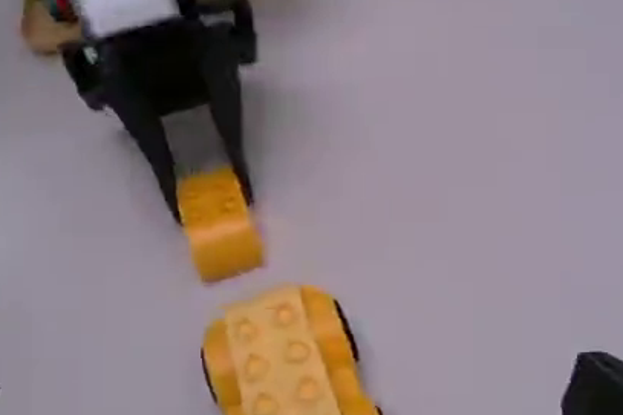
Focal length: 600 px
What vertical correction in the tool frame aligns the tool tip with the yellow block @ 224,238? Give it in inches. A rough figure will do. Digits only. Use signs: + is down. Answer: 3
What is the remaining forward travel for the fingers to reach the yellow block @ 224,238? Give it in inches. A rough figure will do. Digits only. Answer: 7
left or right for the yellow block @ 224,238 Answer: left
